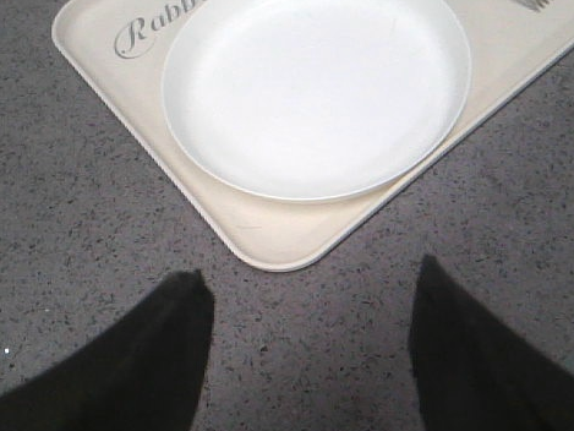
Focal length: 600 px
the surface at 454,246 camera distance (centimetres) = 31
closer: the surface at 514,208 or the surface at 484,385 = surface at 484,385
larger camera distance the surface at 360,310 or the surface at 399,105 = surface at 399,105
the surface at 21,33 to the surface at 360,310 dist (centimetres) = 32
the surface at 41,361 z-depth (centimetres) = 31
range to the surface at 21,33 (centimetres) = 43
